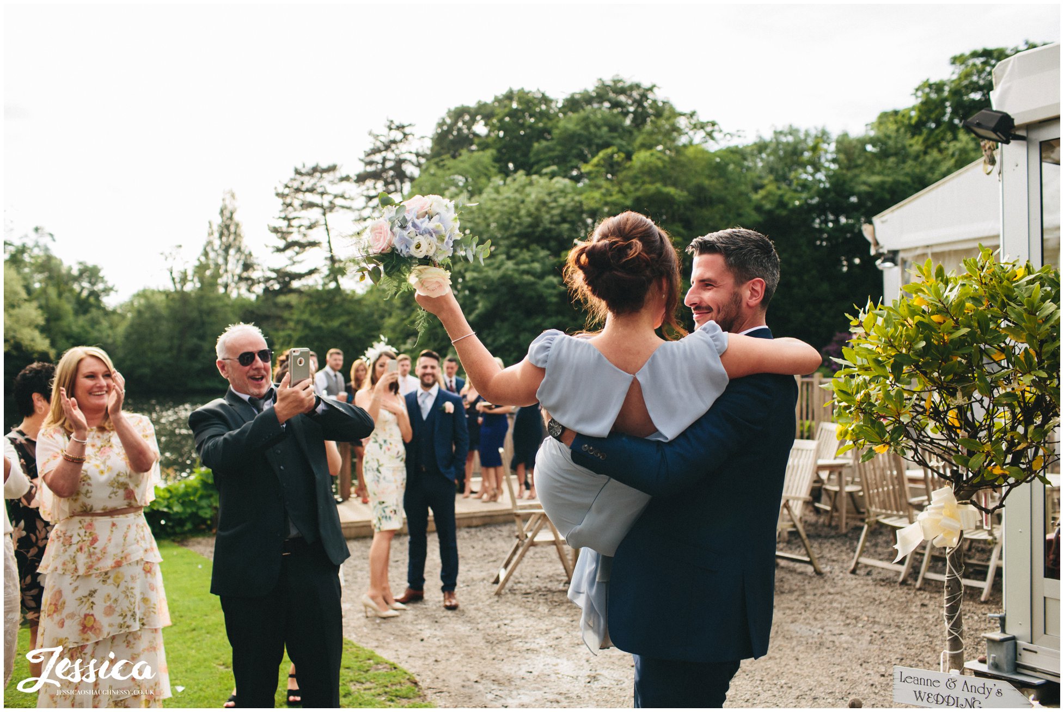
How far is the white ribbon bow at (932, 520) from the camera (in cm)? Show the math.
Endpoints: (954, 495), (894, 561)
True span ≈ 31.6 cm
Span in pixels = √((954 - 894)² + (561 - 495)²) = 89 px
Focal length ≈ 750 px
Depth = focal length × true span / span in pixels = 750 × 31.6 / 89 = 266.3 cm
